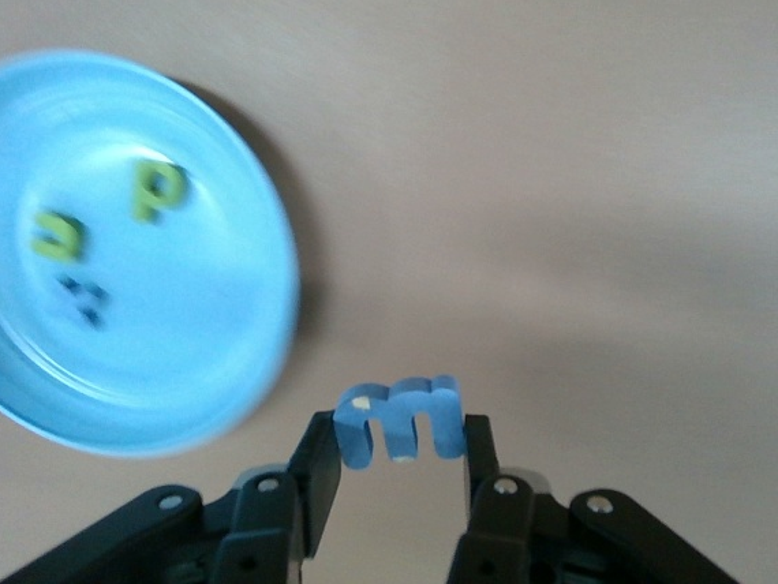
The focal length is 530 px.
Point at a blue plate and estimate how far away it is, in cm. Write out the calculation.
Pixel: (145, 266)
Edges: (144, 68), (144, 455)
Size in pixels = 455 - 68 = 387 px
Real size ≈ 19.0 cm
Depth = focal length · real size / size in pixels = 530 · 19.0 / 387 = 26.0 cm
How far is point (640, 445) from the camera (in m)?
0.279
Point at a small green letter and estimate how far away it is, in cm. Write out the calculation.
Pixel: (160, 182)
Edges: (157, 212), (163, 162)
Size in pixels = √((163 - 157)² + (212 - 162)²) = 50 px
Real size ≈ 2.5 cm
Depth = focal length · real size / size in pixels = 530 · 2.5 / 50 = 26.5 cm
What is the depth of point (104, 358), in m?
0.287
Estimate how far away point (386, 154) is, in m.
0.259
